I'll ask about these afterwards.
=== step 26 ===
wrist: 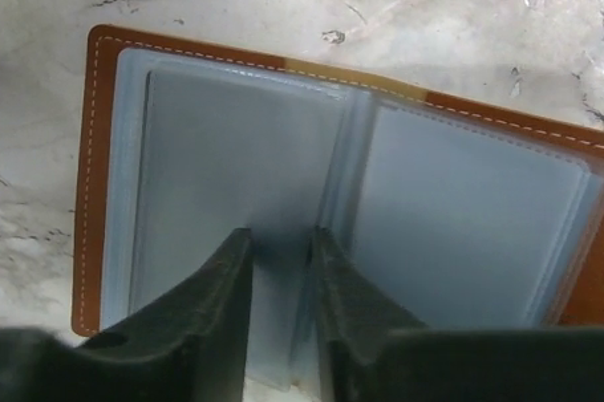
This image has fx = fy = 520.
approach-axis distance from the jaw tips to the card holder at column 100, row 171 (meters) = 0.026
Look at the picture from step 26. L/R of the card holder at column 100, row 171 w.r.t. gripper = left
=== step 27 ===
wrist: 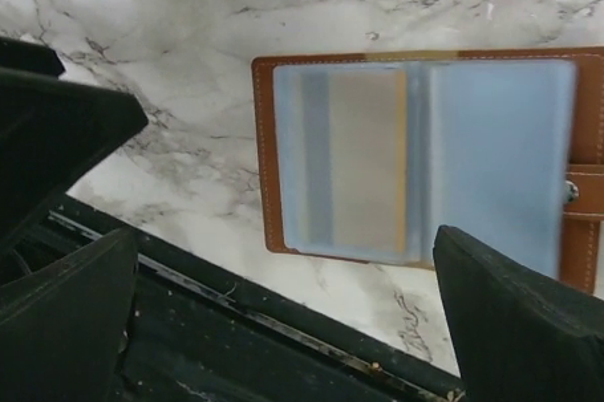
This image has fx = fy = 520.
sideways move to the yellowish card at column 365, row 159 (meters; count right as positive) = 0.035
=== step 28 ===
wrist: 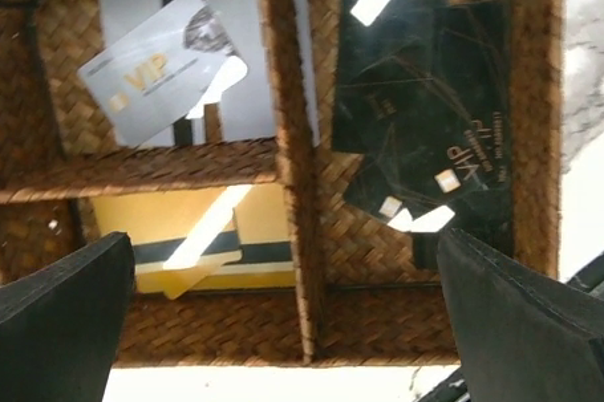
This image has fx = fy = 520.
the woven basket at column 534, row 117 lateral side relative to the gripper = right
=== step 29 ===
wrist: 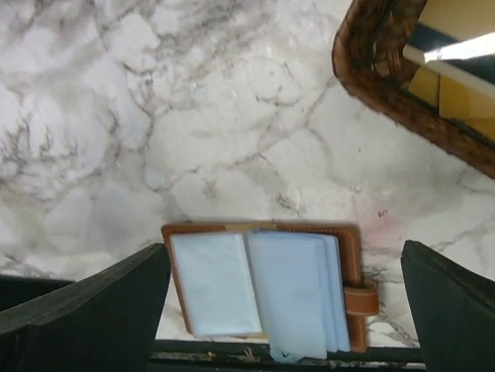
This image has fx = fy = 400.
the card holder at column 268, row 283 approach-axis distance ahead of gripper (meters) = 0.059
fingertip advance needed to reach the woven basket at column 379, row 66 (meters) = 0.121
